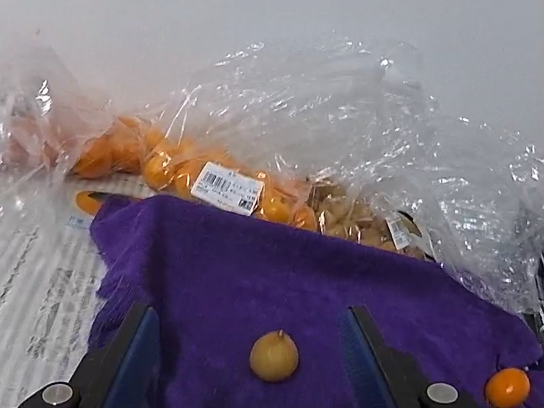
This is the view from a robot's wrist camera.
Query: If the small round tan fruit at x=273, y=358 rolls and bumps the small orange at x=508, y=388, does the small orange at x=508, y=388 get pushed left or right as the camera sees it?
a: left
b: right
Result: b
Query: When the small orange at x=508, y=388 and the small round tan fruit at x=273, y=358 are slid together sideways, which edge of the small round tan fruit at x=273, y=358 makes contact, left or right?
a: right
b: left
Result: a
